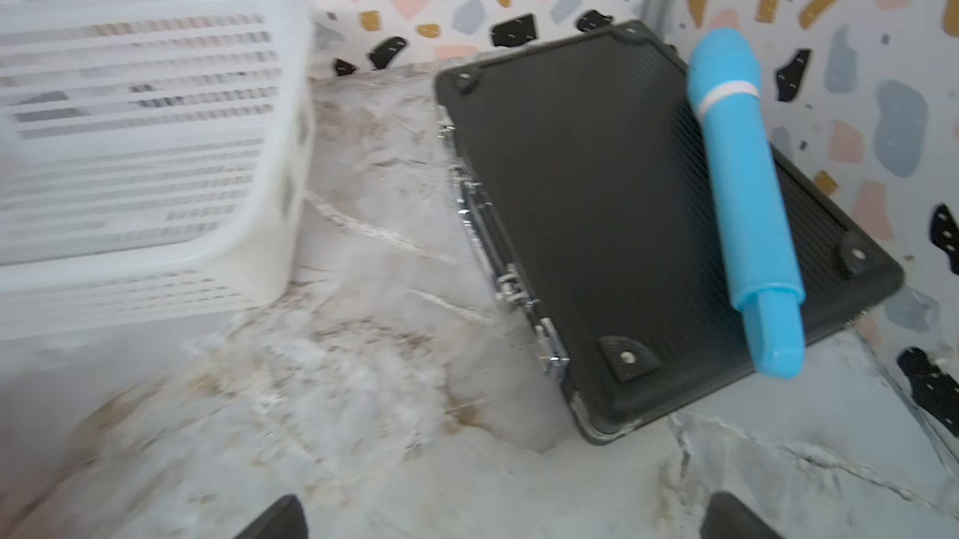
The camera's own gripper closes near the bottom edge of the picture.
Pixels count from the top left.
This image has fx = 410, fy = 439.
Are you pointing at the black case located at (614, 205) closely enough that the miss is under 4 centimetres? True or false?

false

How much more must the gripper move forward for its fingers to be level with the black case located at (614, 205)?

about 0.193 metres

